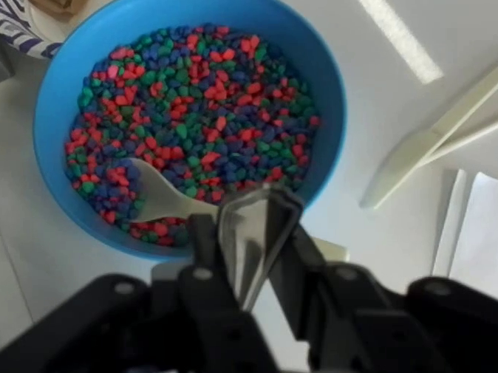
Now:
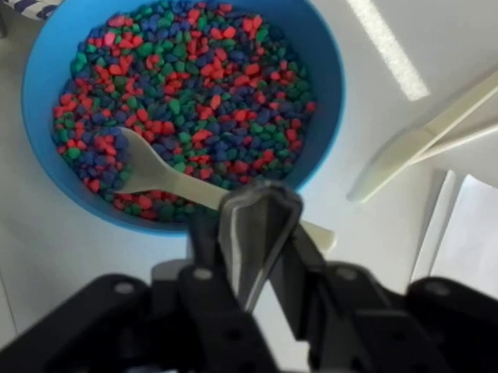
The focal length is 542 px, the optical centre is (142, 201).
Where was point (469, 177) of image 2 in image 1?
[480, 175]
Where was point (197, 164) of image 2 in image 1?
[208, 186]
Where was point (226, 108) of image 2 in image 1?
[232, 128]
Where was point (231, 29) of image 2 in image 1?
[230, 51]
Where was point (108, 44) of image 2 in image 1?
[112, 77]
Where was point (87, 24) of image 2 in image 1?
[91, 59]
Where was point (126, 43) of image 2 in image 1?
[129, 74]
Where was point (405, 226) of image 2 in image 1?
[420, 229]
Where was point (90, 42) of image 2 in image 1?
[95, 76]
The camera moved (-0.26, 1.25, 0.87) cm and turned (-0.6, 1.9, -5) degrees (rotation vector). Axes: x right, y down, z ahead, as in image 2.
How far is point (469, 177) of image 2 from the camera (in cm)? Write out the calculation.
Same point in image 1: (480, 175)
Lens distortion: small
With the camera's turn undone = (480, 175) rotated by (0.6, -1.9, 5) degrees = (457, 198)
Disparity in y = 198 - 177 = 21 px
Pixels from centre = 198 - 201 = -3 px
Depth = (focal length * move down - pixels from centre * move ahead) / disparity = (542 * 1.25 - (-3) * 0.87) / 21 = (677.5 - (-2.61)) / 21 = 680.11 / 21 = 32.4 cm
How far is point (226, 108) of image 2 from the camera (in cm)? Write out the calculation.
Same point in image 1: (232, 128)
Lens distortion: small
With the camera's turn undone = (232, 128) rotated by (0.6, -1.9, 5) degrees = (220, 130)
Disparity in y = 130 - 108 = 22 px
Pixels from centre = 130 - 201 = -71 px
Depth = (focal length * move down - pixels from centre * move ahead) / disparity = (542 * 1.25 - (-71) * 0.87) / 22 = (677.5 - (-61.77)) / 22 = 739.27 / 22 = 33.6 cm
